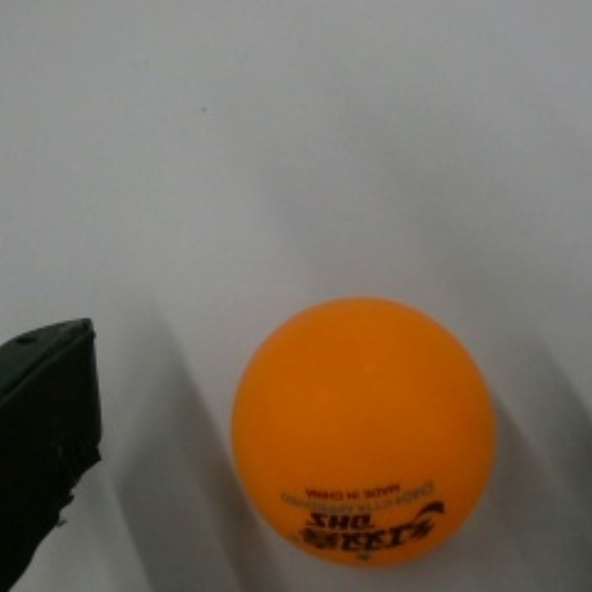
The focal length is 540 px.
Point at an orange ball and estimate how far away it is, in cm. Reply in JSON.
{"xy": [363, 430], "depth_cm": 6.7}
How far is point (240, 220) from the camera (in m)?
0.122
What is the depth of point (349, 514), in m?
0.066
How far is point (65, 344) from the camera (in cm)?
7.0
